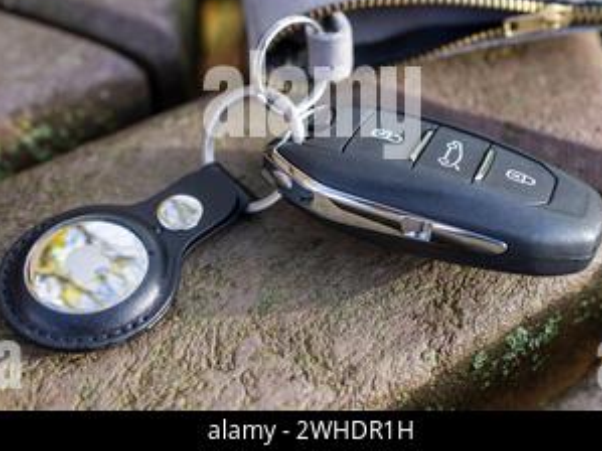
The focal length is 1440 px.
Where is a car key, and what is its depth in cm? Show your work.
Pixel: (441, 192)
Endpoints: (268, 147), (598, 232)
Size in the image = sqrt((598 - 268)^2 + (232 - 147)^2) = 341 px
Physical size ≈ 7.2 cm
Distance from the camera = focal length * physical size / size in the image = 1440 * 7.2 / 341 = 30.4 cm
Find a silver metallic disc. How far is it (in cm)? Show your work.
Pixel: (85, 266)
Endpoints: (27, 278), (147, 254)
Size in the image = sqrt((147 - 27)^2 + (278 - 254)^2) = 122 px
Physical size ≈ 2.6 cm
Distance from the camera = focal length * physical size / size in the image = 1440 * 2.6 / 122 = 30.7 cm
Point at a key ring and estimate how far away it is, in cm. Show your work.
Pixel: (268, 103)
Endpoints: (246, 212), (254, 89)
Size in the image = sqrt((254 - 246)^2 + (212 - 89)^2) = 123 px
Physical size ≈ 2.7 cm
Distance from the camera = focal length * physical size / size in the image = 1440 * 2.7 / 123 = 31.6 cm
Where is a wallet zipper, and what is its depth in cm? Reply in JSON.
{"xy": [480, 1], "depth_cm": 36.4}
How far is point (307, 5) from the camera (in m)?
0.363
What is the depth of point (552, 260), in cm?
29.8
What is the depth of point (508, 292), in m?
0.315
